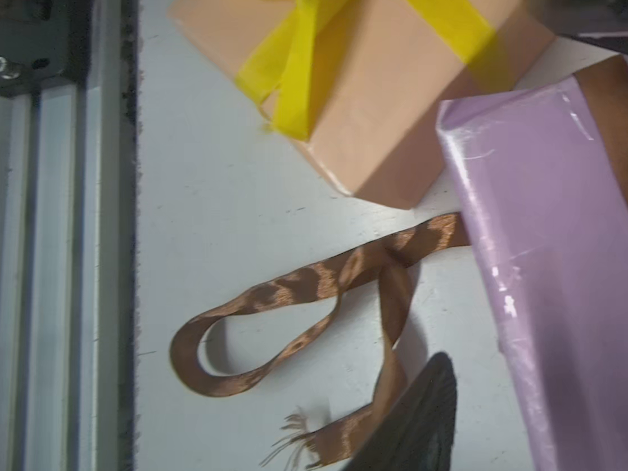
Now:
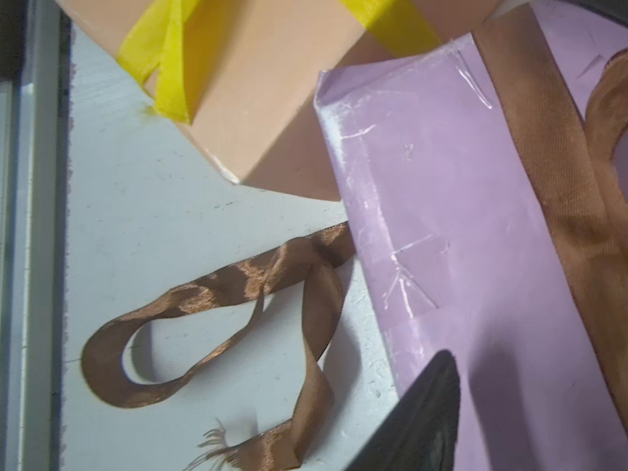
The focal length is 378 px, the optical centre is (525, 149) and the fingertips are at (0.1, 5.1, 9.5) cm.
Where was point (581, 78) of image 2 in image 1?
out of view
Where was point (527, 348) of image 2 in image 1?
[621, 338]
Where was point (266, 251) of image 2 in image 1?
[339, 253]
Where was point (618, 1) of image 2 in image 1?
out of view
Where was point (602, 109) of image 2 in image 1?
out of view
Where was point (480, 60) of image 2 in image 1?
[584, 102]
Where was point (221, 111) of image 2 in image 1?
[334, 131]
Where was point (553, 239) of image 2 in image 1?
out of view
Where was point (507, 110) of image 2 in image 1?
[608, 145]
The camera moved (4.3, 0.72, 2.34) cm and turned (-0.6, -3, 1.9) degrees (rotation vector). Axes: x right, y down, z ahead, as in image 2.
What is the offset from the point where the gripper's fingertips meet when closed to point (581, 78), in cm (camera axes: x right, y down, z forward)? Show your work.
Match in image 1: out of view, so can't triangulate
Depth by eye ≈ 11.6 cm
Right of the camera ≈ 1.7 cm
Down from the camera ≈ -2.0 cm
From the fingertips = (right, down, depth) - fingertips = (1.7, -2.0, 11.6) - (0.1, 5.1, 9.5) = (1.6, -7.1, 2.1) cm
Between the fingers? no
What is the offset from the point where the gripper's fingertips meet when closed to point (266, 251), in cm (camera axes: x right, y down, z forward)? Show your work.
Match in image 1: (339, 253)
Lens distortion: small
Corrected for the turn = (339, 253) rotated by (0.6, 3, -1.9) degrees = (367, 252)
Shift in x = 367 - 266 = 101 px
Pixels from centre = 367 - 525 = -158 px
Depth = (focal length × move right - pixels from centre × move ahead) / shift = (378 × 4.3 - (-158) × 2.34) / 101 = (1625.4 - (-369.72)) / 101 = 1995.12 / 101 = 19.8 cm
Right of the camera ≈ -13.7 cm
Down from the camera ≈ 5.0 cm
From the fingertips = (right, down, depth) - fingertips = (-13.7, 5.0, 19.8) - (0.1, 5.1, 9.5) = (-13.8, -0.1, 10.3) cm
Between the fingers? no
